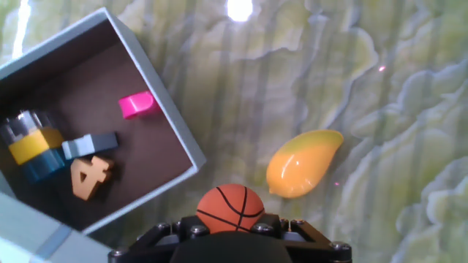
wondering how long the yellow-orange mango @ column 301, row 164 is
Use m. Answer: 0.069 metres
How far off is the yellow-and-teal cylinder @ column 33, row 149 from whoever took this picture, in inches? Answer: 11.5 inches
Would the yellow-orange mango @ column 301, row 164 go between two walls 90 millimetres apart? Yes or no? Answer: yes
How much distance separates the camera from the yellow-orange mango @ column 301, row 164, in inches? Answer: 11.6 inches
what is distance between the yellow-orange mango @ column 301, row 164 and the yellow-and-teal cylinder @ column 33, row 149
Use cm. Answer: 23.7 centimetres
